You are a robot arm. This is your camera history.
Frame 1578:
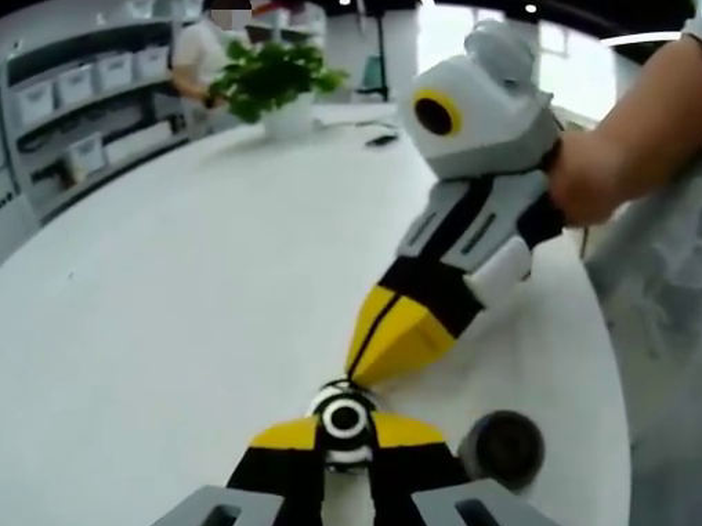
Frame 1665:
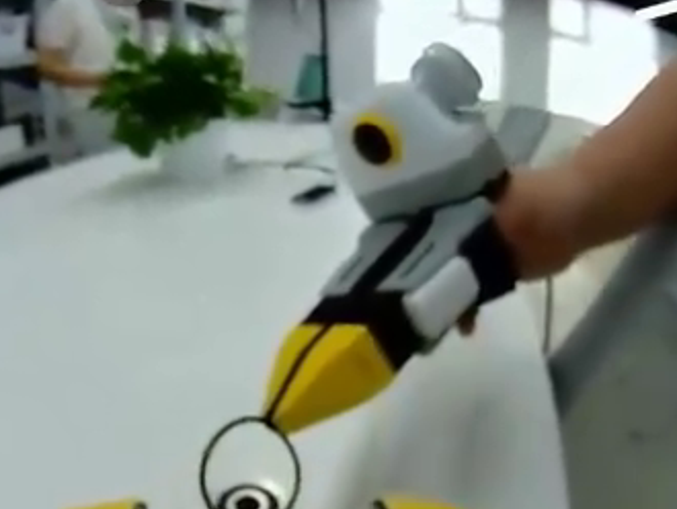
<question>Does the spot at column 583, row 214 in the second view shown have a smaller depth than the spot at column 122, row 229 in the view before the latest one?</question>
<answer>yes</answer>
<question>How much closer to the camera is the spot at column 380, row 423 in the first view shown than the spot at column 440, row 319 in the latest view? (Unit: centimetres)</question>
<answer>6.9 centimetres</answer>
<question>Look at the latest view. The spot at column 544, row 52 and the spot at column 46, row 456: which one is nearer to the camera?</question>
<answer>the spot at column 46, row 456</answer>
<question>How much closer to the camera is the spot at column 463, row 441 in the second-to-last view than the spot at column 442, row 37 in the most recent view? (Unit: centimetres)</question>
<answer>436.1 centimetres</answer>
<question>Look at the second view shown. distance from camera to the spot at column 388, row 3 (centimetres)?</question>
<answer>448.2 centimetres</answer>
